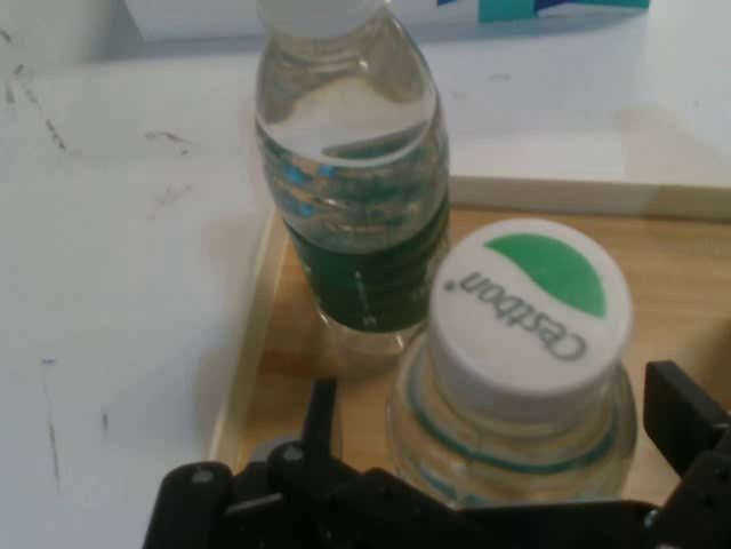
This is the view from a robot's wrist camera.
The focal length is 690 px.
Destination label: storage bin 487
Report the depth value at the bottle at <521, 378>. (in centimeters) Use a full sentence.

The estimated depth of the bottle at <521, 378> from the camera is 10.0 cm.

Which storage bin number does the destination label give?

The label gives storage bin 487.

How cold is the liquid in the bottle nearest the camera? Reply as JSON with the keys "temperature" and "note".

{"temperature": null, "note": "The photo can't show how cold the liquid is."}

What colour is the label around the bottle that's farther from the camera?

Mostly dark green.

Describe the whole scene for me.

Two clear plastic bottles stand close together around a shallow wooden tray on a white, scuffed surface. Black gripper parts reach in from the bottom and right edges, and part of a mostly white object with coloured markings shows at the top.

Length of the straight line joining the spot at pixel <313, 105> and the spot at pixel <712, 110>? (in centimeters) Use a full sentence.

From the spot at pixel <313, 105> to the spot at pixel <712, 110> it is 26.9 cm.

